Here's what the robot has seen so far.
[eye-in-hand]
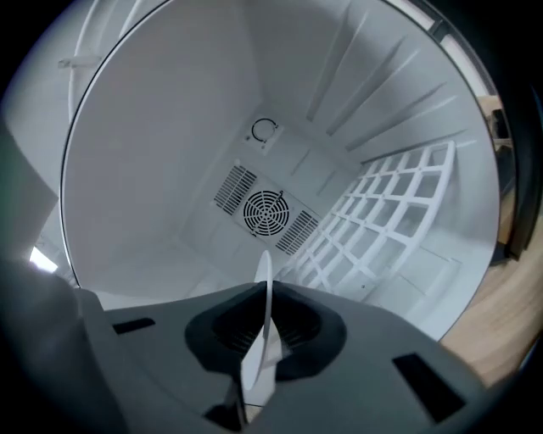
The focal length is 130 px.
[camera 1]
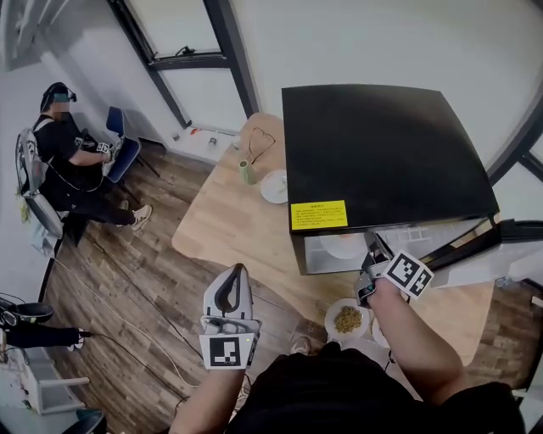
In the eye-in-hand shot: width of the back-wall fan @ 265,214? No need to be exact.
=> Just about 8 centimetres.
